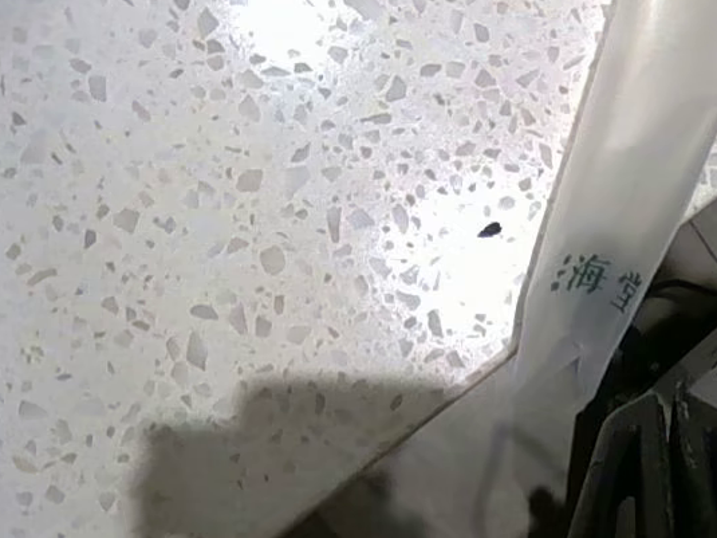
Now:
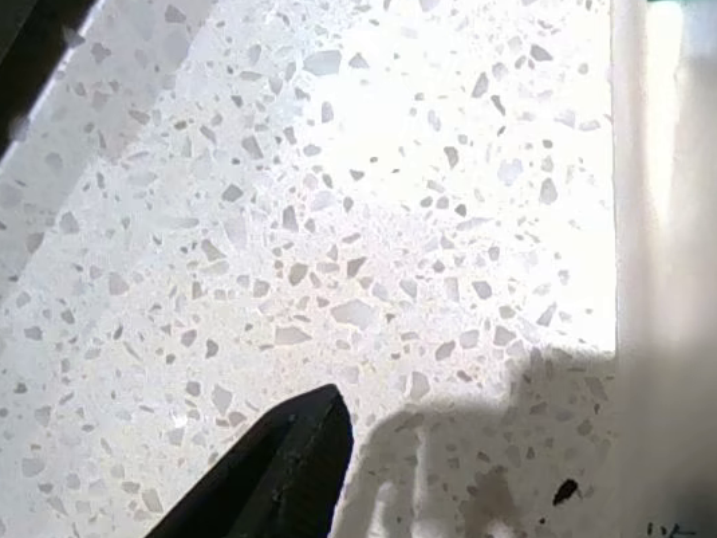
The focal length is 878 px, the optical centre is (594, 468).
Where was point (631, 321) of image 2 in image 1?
[589, 118]
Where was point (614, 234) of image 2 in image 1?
[600, 37]
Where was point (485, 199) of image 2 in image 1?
out of view
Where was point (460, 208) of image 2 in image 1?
out of view
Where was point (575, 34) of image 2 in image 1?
out of view
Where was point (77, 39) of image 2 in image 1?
out of view
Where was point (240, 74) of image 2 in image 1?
out of view
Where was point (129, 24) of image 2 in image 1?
out of view
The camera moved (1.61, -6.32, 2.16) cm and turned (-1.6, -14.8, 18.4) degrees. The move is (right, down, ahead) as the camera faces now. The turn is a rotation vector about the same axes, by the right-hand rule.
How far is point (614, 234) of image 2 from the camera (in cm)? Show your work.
In image 1: (600, 37)
Lens distortion: small
Without the rotation = (600, 37) rotated by (1.6, 14.8, -18.4) degrees = (682, -16)
Shift in y = -16 − 234 = -250 px
Pixels from centre = -16 − 468 = -484 px
Depth = (focal length × move down − pixels from centre × move ahead) / shift = (878 × (-6.32) − (-484) × 2.16) / (-250) = (-5548.96 − (-1045.44)) / (-250) = -4503.52 / (-250) = 18.0 cm
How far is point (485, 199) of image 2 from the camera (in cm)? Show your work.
In image 1: out of view, so can't triangulate
Depth by eye ≈ 17.8 cm
